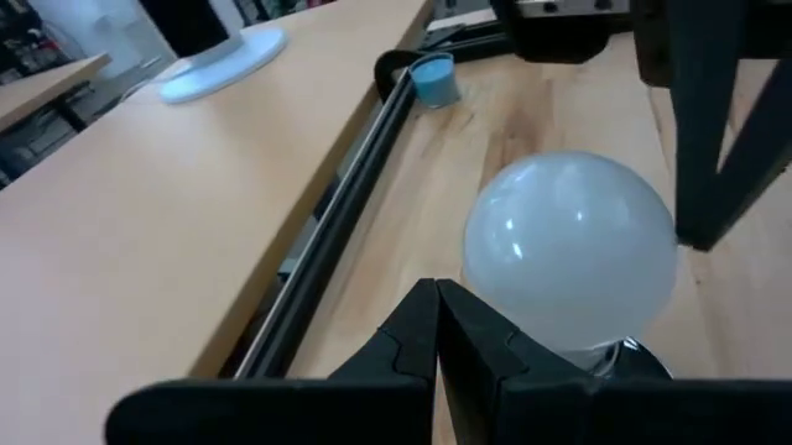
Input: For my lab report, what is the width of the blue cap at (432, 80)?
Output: ~47 mm
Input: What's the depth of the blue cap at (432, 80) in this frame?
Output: ~441 mm
